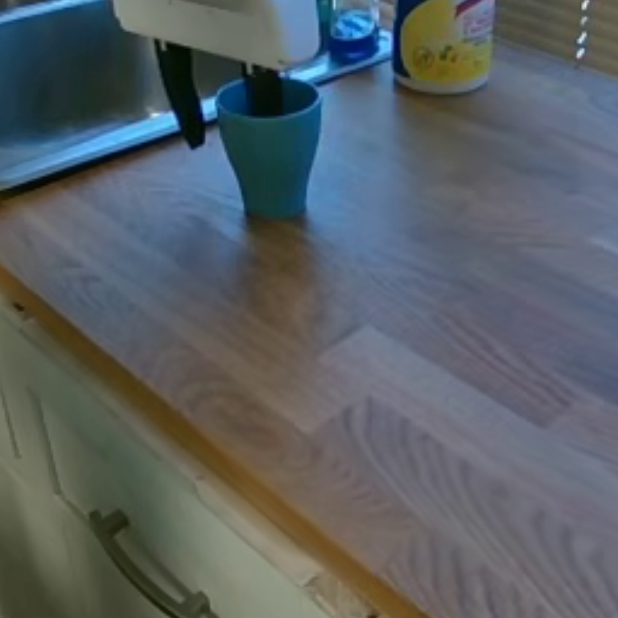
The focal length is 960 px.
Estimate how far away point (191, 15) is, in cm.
72.6
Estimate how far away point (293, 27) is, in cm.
67.1
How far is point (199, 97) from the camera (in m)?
0.81
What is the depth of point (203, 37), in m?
0.73
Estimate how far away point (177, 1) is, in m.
0.73
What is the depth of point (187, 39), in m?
0.74
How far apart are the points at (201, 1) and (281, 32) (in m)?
0.09
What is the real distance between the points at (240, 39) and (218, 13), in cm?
2.7
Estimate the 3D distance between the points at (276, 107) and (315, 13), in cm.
9.0
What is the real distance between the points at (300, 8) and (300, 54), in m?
0.03
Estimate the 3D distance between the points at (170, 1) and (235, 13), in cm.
7.3
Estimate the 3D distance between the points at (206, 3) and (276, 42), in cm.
7.4
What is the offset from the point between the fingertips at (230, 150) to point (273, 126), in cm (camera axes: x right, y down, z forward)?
4.1, -1.5, -4.5
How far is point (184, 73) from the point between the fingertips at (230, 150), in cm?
7.3
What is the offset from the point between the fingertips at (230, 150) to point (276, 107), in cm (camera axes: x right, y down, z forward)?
4.4, -2.9, -5.3
